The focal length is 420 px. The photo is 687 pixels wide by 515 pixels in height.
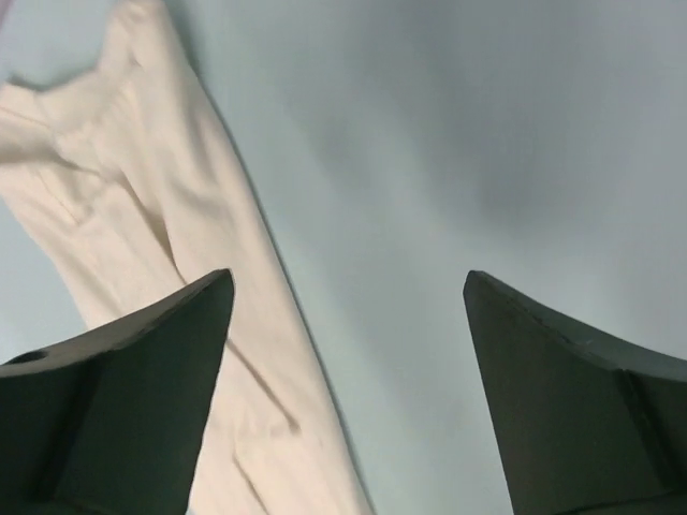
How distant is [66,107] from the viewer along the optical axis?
0.277 metres

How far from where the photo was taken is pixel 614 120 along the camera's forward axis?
0.546ft

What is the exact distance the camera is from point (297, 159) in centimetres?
23.2

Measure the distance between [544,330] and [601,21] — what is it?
0.143m

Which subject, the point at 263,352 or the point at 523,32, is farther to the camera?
the point at 263,352

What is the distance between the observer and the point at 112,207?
286 millimetres

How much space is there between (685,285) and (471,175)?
4.02 inches

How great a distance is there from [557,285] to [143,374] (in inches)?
7.29

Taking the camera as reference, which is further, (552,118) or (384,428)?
(384,428)

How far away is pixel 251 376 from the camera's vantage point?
0.951 feet

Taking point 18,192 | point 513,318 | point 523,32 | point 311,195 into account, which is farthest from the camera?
point 18,192

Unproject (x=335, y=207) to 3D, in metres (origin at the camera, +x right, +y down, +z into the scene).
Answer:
(-0.005, -0.029, 0.232)

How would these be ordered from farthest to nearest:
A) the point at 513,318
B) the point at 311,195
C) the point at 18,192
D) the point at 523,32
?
the point at 18,192
the point at 311,195
the point at 523,32
the point at 513,318

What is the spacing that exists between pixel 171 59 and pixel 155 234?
0.110 m

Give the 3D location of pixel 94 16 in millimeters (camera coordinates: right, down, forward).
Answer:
(-150, -147, 249)

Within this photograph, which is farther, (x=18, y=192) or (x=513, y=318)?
(x=18, y=192)

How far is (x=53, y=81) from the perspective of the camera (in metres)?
0.277

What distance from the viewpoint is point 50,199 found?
31.0 cm

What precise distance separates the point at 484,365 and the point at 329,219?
0.137 m

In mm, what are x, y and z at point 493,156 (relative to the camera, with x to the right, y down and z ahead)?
(68, -47, 190)

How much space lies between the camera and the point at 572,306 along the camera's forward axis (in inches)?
7.74

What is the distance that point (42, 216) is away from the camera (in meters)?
0.323

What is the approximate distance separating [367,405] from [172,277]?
15.5cm
